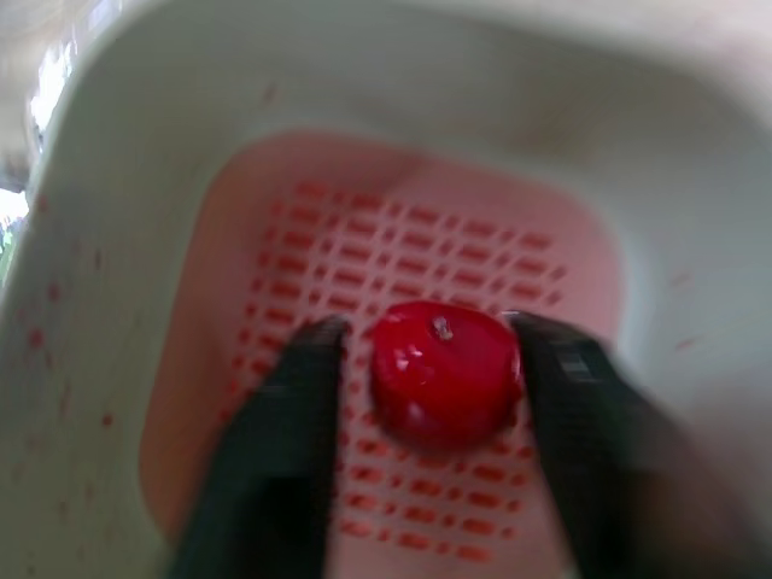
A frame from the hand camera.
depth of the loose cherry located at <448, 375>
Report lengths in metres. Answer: 0.083 metres
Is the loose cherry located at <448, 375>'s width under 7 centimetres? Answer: Yes
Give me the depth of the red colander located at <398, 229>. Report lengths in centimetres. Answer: 13.6 centimetres
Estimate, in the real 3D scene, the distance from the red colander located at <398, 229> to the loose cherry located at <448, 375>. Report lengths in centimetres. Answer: 6.3 centimetres
